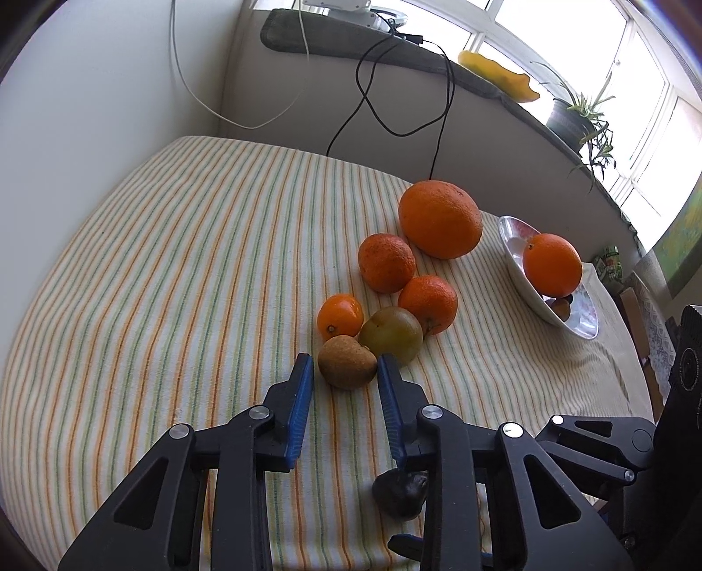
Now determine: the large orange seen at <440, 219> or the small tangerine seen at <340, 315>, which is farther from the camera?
The large orange
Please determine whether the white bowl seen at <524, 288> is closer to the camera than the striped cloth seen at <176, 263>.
No
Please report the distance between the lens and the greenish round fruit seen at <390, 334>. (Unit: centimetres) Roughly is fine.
13 cm
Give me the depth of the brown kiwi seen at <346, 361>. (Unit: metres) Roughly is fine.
0.11 m
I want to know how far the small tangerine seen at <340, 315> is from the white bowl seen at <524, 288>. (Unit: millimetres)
181 mm
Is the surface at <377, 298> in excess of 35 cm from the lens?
No
